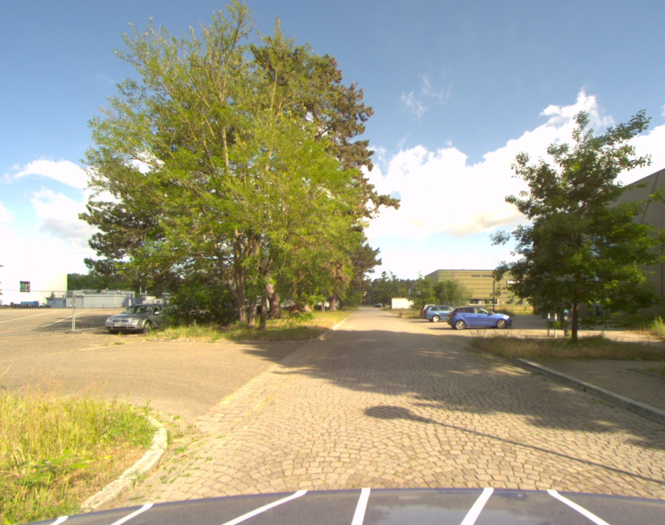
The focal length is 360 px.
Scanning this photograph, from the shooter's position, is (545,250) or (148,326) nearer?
(545,250)

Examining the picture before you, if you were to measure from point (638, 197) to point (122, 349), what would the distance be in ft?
104

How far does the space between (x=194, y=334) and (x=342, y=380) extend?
974 cm

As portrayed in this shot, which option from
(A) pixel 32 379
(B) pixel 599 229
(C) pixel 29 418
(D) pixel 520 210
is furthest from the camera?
(D) pixel 520 210

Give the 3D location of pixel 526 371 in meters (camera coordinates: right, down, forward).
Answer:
(4.84, 2.70, 8.36)

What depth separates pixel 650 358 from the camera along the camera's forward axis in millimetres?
8430

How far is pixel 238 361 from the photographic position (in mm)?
10314

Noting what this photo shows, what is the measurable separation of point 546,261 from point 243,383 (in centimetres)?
897

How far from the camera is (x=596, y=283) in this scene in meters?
9.22

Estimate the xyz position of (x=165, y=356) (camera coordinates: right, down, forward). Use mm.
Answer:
(-5066, 2924, 11366)

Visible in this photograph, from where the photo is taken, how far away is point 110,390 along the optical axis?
23.4ft

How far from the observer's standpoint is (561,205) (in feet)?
35.1

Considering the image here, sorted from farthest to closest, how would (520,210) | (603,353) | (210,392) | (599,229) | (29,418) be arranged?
(520,210)
(599,229)
(603,353)
(210,392)
(29,418)

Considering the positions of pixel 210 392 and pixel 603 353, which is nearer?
pixel 210 392

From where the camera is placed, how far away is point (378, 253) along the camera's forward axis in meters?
49.1

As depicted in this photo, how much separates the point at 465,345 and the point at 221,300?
36.2ft

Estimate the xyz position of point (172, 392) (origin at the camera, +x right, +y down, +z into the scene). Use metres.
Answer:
(-3.01, 2.48, 6.95)

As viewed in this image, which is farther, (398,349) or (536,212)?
(398,349)

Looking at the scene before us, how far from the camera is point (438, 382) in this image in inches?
280

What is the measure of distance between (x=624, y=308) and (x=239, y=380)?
1082 centimetres

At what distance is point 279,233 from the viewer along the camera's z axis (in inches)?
526

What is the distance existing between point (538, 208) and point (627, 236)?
306 centimetres

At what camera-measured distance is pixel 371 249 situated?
178ft
